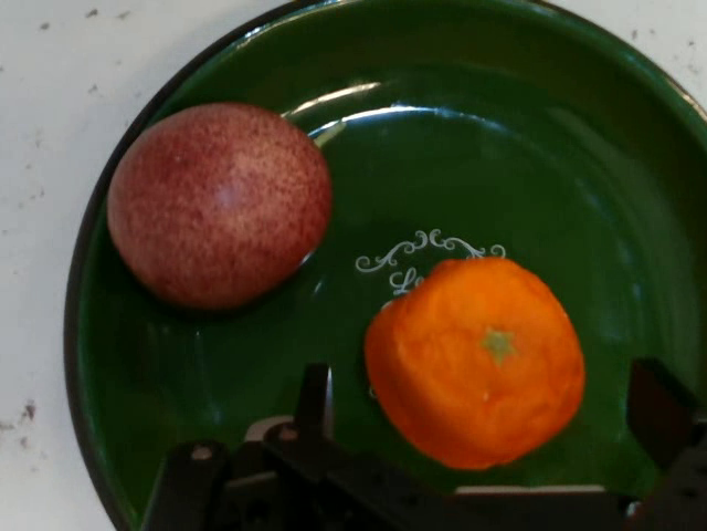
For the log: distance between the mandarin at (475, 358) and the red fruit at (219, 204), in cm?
The actual distance between the mandarin at (475, 358) and the red fruit at (219, 204) is close to 8.2 centimeters.
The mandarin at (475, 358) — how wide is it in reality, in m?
A gripper closing on the mandarin at (475, 358) needs an opening of about 0.065 meters.
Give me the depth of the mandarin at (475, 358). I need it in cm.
The depth of the mandarin at (475, 358) is 18.5 centimeters.
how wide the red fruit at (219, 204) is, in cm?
Width-wise, the red fruit at (219, 204) comes in at 6.4 centimeters.
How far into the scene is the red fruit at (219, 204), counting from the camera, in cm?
In this image, the depth of the red fruit at (219, 204) is roughly 18.1 centimeters.
